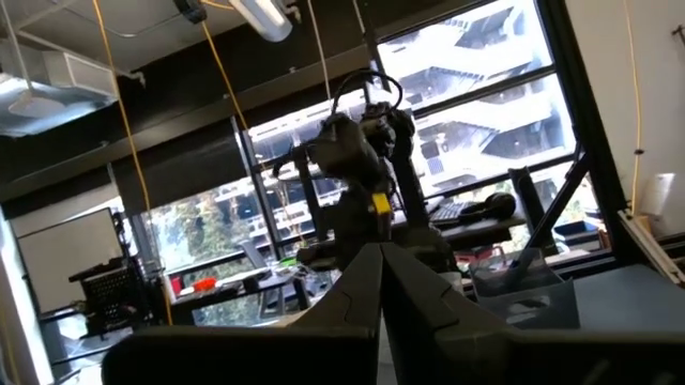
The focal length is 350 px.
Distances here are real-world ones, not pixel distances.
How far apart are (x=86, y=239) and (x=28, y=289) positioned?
38.70 inches

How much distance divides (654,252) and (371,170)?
21.60 inches

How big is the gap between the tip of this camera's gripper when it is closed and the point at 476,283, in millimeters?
631

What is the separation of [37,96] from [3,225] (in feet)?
5.39

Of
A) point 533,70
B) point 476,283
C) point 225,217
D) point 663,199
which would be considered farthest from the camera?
point 225,217

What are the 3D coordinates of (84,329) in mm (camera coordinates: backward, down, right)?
(-2321, 907, -1773)

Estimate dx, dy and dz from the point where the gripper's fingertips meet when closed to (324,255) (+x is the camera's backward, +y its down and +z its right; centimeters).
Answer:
(-31.8, 5.4, -3.6)

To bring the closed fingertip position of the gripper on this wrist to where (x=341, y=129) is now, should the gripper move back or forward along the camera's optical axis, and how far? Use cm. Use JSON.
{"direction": "forward", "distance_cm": 29.7}

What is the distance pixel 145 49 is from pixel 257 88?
1.12 m

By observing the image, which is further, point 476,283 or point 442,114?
point 442,114

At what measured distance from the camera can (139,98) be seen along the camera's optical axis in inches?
135.16

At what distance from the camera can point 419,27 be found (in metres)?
3.14

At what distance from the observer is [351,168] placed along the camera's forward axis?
39.2cm

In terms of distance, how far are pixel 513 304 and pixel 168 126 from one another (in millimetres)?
3604

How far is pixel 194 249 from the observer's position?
3.46 meters

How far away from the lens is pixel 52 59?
285.0 centimetres

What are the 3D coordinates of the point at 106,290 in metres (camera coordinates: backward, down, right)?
(-2.194, 0.603, -1.530)

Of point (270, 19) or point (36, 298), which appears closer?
point (270, 19)

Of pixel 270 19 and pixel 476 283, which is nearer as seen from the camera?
pixel 476 283

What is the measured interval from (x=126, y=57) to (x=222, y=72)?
36.49 inches

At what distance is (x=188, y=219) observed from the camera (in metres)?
3.46

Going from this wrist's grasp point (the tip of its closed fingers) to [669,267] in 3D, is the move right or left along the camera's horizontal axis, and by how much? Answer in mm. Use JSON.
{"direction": "right", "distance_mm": 526}

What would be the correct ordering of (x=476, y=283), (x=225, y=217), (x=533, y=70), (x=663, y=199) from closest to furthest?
(x=476, y=283), (x=663, y=199), (x=533, y=70), (x=225, y=217)

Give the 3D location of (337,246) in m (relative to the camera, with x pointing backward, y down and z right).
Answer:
(-0.417, 0.060, -0.010)

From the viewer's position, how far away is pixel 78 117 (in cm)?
336.4

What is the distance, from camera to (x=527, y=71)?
303.6 centimetres

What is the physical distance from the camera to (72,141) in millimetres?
3523
